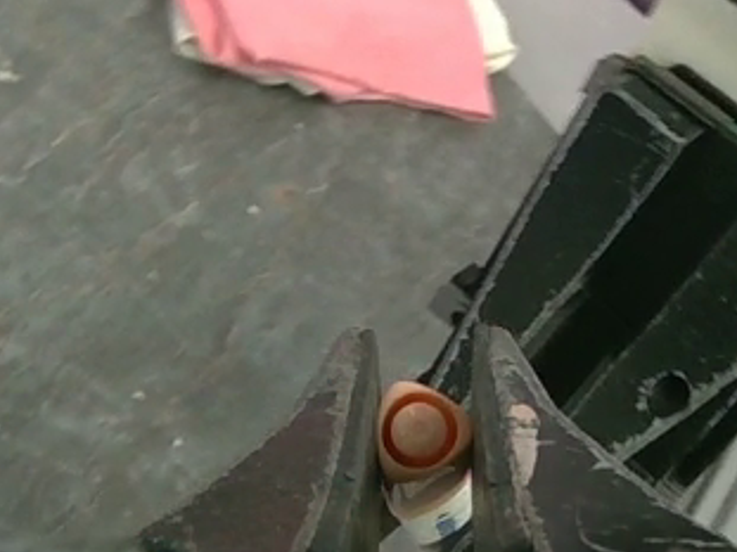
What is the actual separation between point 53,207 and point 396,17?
0.822 feet

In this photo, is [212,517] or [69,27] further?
[69,27]

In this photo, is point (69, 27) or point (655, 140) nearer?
point (655, 140)

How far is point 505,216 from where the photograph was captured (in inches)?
24.29

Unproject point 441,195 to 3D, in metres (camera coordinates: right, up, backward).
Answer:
(0.044, 0.047, -0.592)

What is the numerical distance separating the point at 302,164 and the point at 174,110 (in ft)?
0.24

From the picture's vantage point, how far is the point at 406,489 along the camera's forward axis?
0.13 m

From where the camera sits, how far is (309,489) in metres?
0.09

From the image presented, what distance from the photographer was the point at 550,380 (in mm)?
224

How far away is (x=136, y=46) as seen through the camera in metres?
0.52

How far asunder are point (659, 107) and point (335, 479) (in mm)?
132

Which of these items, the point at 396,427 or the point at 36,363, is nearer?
the point at 396,427

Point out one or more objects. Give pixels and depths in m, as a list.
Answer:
- orange pen cap (423, 427): 0.123 m

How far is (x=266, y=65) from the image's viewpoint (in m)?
0.53

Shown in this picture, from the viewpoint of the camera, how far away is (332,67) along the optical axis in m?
0.55

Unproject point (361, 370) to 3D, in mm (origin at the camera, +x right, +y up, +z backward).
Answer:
(-1, -11, -124)

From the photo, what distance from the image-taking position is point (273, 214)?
510mm

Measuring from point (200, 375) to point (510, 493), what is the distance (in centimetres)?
35.7
